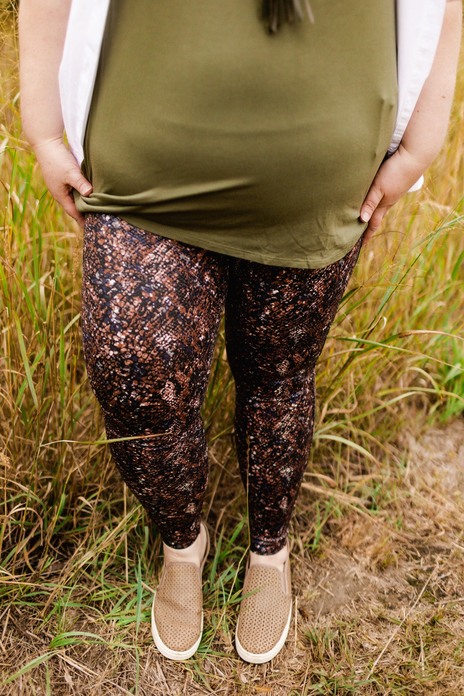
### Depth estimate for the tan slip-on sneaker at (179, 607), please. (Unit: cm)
97.9 cm.

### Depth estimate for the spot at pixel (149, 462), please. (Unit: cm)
77.6 cm.

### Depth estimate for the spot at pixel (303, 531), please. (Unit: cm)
119.8 cm.

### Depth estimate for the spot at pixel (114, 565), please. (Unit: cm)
109.1 cm.

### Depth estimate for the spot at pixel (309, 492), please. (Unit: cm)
126.4 cm.

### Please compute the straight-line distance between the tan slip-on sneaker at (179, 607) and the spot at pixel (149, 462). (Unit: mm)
354 mm.

